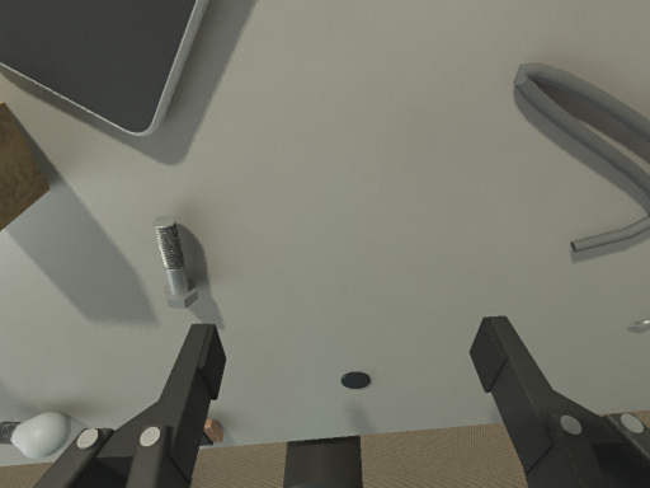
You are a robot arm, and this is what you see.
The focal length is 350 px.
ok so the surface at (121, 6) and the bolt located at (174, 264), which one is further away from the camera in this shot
The bolt located at (174, 264)

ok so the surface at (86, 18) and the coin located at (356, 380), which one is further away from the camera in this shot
The coin located at (356, 380)

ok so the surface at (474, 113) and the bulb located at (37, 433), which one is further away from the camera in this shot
The bulb located at (37, 433)

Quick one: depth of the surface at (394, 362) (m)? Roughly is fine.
0.25 m

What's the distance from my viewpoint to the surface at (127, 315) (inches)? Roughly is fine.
9 in

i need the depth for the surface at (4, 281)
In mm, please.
203 mm

